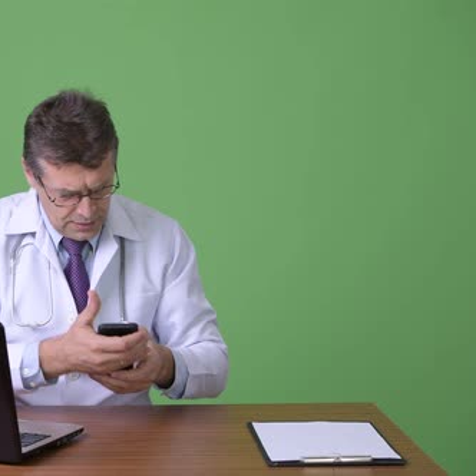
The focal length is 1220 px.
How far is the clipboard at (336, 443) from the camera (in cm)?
253.1
